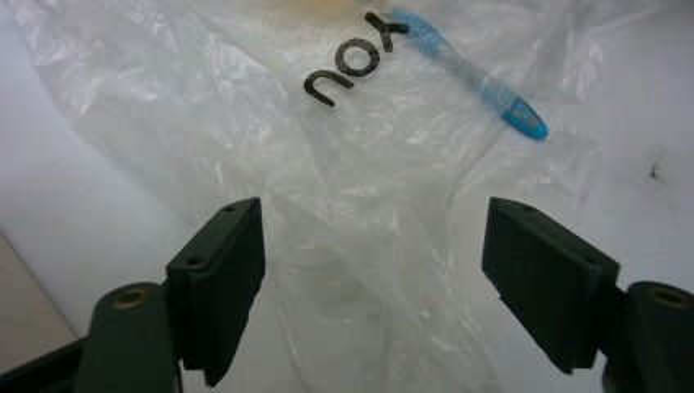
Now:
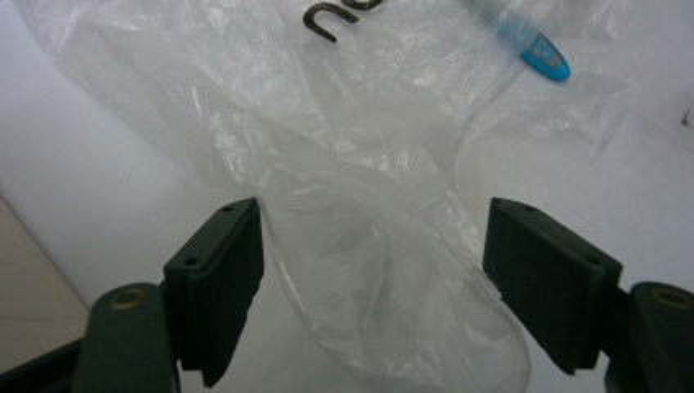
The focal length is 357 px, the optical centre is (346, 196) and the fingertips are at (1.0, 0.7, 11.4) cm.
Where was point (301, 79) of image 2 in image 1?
[303, 145]
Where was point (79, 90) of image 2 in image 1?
[97, 153]
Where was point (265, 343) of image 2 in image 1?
out of view
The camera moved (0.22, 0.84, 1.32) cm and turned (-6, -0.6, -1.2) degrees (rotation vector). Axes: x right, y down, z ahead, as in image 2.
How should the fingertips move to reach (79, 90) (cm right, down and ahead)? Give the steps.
Match in image 1: (97, 153)
Lens distortion: small
Without the rotation = (97, 153) rotated by (6, 0.6, 1.2) degrees = (99, 110)
Shift in x = 99 − 79 = 20 px
Pixels from centre = 99 − 346 = -247 px
Depth = (focal length × move right − pixels from centre × move ahead) / shift = (357 × 0.22 − (-247) × 1.32) / 20 = (78.54 − (-326.04)) / 20 = 404.58 / 20 = 20.2 cm
Right of the camera ≈ -15.3 cm
Down from the camera ≈ -6.1 cm
Offset = (right, down, depth) − fingertips = (-15.3, -6.1, 20.2) − (1.0, 0.7, 11.4) = (-16.3, -6.8, 8.8) cm
Between the fingers? no
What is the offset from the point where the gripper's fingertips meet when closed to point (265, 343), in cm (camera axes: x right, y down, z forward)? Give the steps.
Match in image 1: out of view, so can't triangulate
Depth by eye ≈ 14.7 cm
Right of the camera = (x − centre x) × depth / focal length = (265 − 346) × 14.7 / 357 = -3.3 cm
Down from the camera = (y − centre y) × depth / focal length = (343 − 196) × 14.7 / 357 = 6.1 cm
Offset = (right, down, depth) − fingertips = (-3.3, 6.1, 14.7) − (1.0, 0.7, 11.4) = (-4.3, 5.4, 3.3) cm
Between the fingers? no
